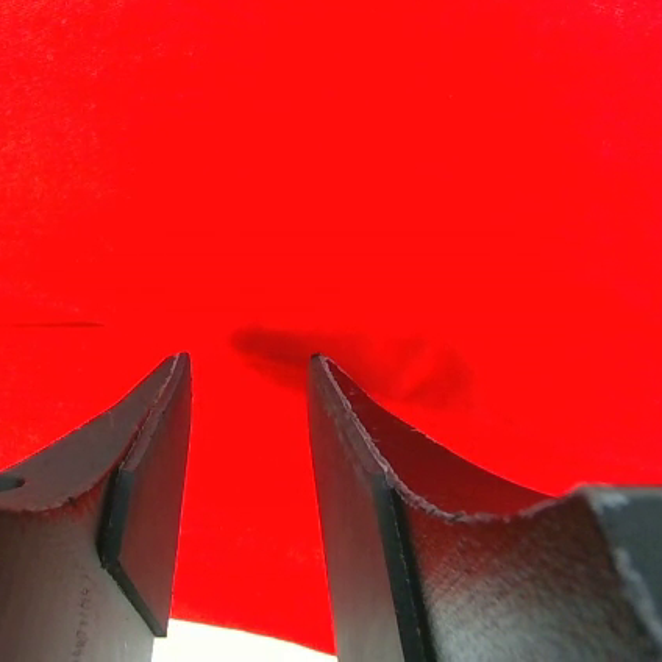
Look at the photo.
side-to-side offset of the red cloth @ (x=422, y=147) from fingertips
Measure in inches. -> The side offset from the fingertips to the red cloth @ (x=422, y=147) works out to 1.7 inches to the right.
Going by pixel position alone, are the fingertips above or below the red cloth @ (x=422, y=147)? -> In the picture, the fingertips are below the red cloth @ (x=422, y=147).
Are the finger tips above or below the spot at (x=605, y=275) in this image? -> In the image, the finger tips are below the spot at (x=605, y=275).
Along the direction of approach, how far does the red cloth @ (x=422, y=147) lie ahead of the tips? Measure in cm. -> To be level with the red cloth @ (x=422, y=147), the gripper must still advance 4.1 centimetres.
